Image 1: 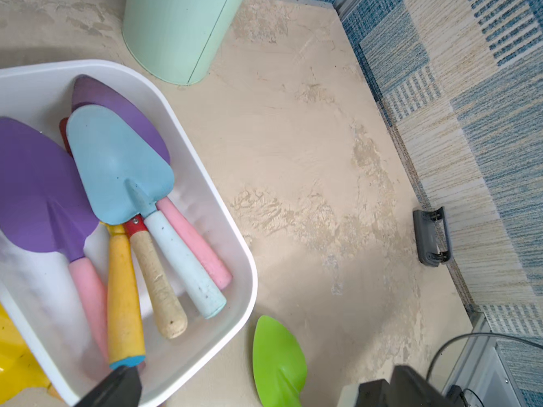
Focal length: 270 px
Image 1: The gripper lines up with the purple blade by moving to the left.
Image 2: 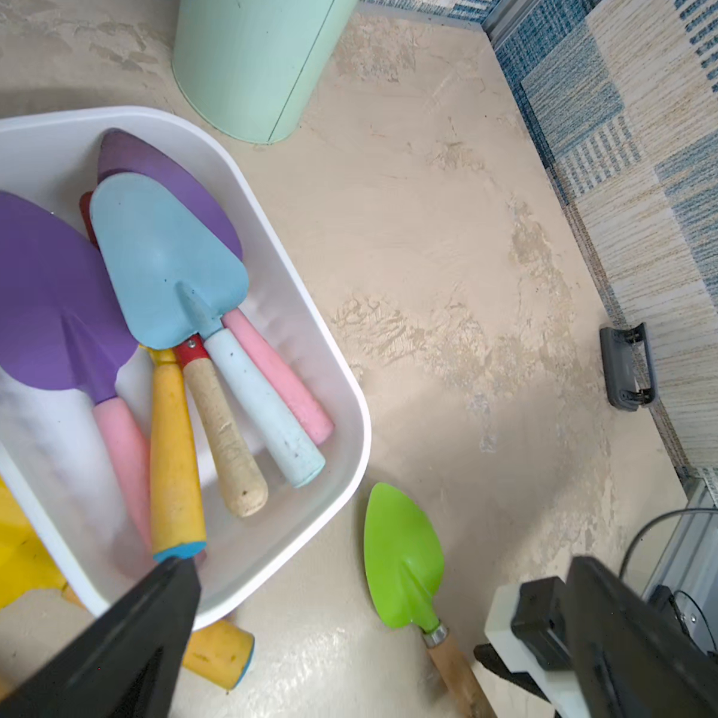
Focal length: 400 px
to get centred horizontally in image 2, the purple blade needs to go right.
